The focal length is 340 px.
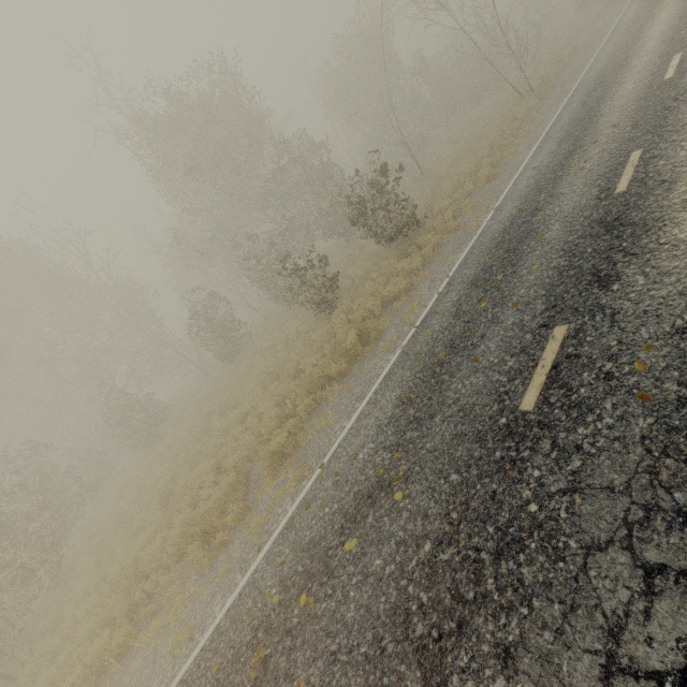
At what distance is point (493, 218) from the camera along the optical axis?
9.82 m

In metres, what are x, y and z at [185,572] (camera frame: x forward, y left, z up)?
(7.80, 3.60, -5.20)

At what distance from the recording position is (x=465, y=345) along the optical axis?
625 centimetres

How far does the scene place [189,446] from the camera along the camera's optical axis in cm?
1455

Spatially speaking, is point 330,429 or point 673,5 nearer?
point 330,429

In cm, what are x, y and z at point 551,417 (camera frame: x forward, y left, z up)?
(404, -244, -86)

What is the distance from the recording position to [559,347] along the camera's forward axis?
4688 millimetres

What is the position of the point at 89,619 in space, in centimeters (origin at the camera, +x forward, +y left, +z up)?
(905, 669, -728)

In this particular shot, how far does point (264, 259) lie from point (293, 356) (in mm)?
7594

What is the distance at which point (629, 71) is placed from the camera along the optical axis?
10.5m

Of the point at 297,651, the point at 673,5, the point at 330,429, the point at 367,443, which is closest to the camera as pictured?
the point at 297,651

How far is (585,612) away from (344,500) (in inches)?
136

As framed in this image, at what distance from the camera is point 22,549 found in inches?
507

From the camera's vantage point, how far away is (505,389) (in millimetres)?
4824

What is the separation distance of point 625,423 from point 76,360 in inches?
1146

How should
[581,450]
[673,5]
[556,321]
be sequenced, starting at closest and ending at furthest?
[581,450], [556,321], [673,5]

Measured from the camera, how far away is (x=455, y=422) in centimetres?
502

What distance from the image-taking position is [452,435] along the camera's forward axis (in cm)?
489

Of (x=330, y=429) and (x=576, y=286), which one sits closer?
(x=576, y=286)

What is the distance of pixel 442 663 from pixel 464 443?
2.30 meters

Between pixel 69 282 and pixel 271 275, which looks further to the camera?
pixel 69 282

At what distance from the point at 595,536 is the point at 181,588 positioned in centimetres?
806

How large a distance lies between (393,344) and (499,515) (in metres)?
5.55
